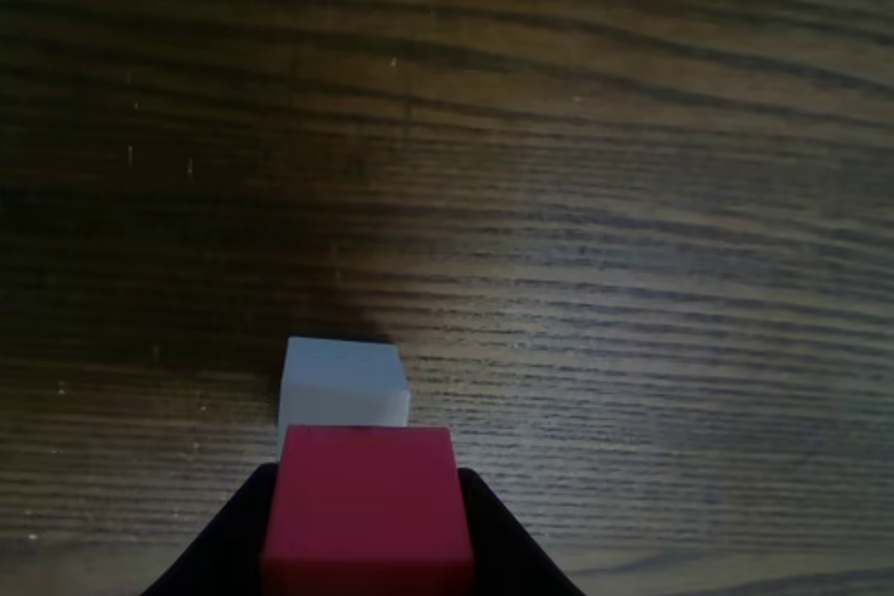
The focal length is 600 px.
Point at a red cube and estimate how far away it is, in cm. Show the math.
Position in the image: (365, 554)
Endpoints: (270, 519), (466, 519)
Size in the image = 466 - 270 = 196 px
Real size: about 2.5 cm
Depth = focal length * real size / size in the image = 600 * 2.5 / 196 = 7.7 cm
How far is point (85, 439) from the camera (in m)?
0.14
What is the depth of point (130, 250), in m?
0.13
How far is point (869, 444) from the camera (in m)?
0.16
